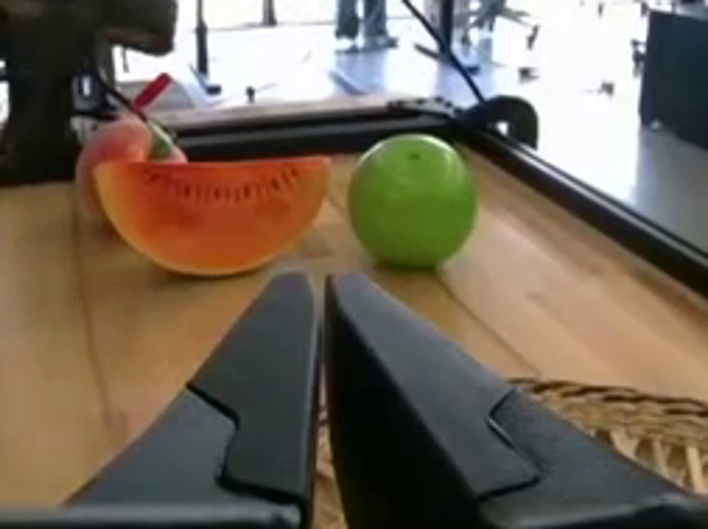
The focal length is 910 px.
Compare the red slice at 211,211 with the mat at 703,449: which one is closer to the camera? the mat
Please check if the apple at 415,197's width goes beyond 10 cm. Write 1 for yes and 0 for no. 0
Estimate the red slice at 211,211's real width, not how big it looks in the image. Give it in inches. 3 in
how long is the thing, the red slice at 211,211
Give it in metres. 0.13 m
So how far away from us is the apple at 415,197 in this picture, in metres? 0.55 m
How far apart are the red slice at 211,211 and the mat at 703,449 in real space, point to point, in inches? 11 in
